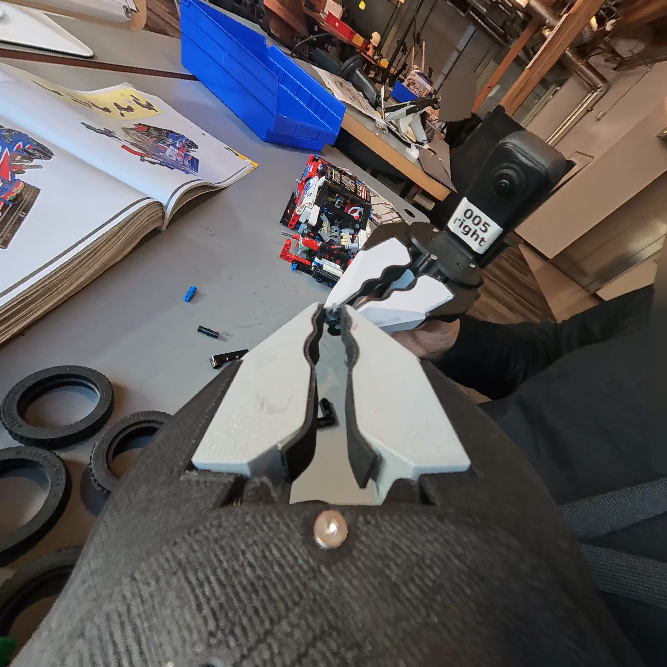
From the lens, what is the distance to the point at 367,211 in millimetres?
399

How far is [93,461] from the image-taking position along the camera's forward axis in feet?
0.431

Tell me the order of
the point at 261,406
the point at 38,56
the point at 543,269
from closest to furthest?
the point at 261,406 → the point at 38,56 → the point at 543,269

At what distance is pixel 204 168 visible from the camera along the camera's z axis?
1.216 ft

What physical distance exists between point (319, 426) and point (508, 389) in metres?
0.268

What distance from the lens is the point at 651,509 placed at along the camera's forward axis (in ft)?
0.434

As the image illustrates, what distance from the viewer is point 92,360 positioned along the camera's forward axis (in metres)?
0.177

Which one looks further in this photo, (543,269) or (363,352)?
(543,269)

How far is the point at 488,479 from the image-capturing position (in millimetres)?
61

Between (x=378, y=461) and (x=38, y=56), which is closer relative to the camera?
(x=378, y=461)

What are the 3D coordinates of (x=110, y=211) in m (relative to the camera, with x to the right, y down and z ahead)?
(-0.164, -0.090, 0.206)

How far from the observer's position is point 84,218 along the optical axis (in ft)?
0.640

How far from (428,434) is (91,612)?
0.224ft

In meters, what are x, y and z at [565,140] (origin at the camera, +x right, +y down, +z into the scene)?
(4.092, -3.417, 4.946)

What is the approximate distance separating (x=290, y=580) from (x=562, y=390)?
0.830 feet

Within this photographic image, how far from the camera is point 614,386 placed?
0.192 meters

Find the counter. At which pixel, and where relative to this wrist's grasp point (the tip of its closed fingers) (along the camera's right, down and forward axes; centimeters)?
(230, 252), offset (-11.0, -7.2, 14.8)

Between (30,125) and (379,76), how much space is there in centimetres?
626.8
